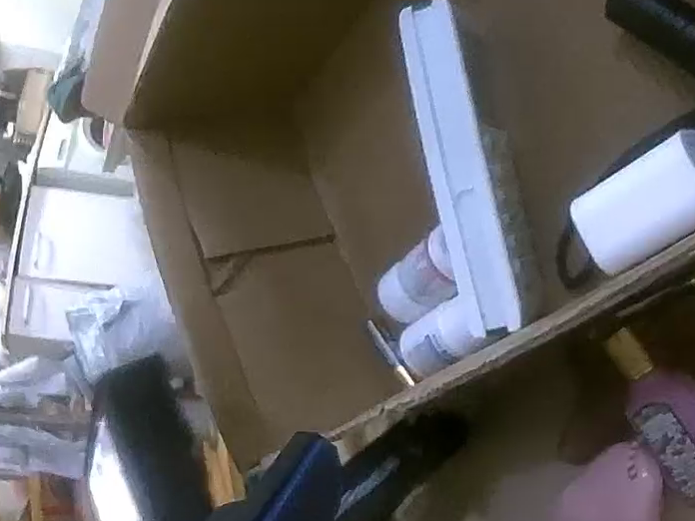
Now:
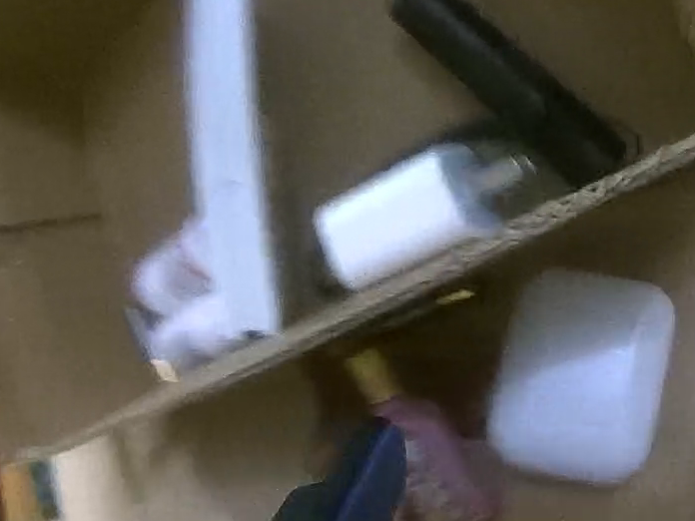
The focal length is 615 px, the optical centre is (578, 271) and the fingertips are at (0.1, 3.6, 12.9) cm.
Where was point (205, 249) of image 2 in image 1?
[446, 256]
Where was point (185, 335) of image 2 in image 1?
[430, 339]
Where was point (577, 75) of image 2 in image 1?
out of view
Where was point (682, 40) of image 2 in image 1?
out of view
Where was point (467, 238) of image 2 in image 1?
out of view
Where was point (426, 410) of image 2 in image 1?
[683, 383]
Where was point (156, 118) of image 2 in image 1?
[376, 142]
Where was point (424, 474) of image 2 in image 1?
[679, 446]
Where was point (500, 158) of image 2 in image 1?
out of view
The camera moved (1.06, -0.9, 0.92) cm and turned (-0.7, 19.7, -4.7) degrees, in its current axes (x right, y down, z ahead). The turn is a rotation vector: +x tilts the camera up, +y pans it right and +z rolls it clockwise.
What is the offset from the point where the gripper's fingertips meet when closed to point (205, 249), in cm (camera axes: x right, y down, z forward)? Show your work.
In image 1: (446, 256)
Lens distortion: too large to triangulate
Estimated depth: about 20.2 cm
Right of the camera: about -14.1 cm
Down from the camera: about -0.9 cm
From the fingertips = (right, down, depth) - fingertips = (-14.1, -0.9, 20.2) - (0.1, 3.6, 12.9) = (-14.2, -4.5, 7.3) cm
Between the fingers? no
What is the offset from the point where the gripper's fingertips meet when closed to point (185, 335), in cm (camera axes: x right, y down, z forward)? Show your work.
In image 1: (430, 339)
Lens distortion: too large to triangulate
Estimated depth: about 20.9 cm
Right of the camera: about -15.7 cm
Down from the camera: about 2.6 cm
From the fingertips = (right, down, depth) - fingertips = (-15.7, 2.6, 20.9) - (0.1, 3.6, 12.9) = (-15.8, -1.0, 8.0) cm
Between the fingers? no
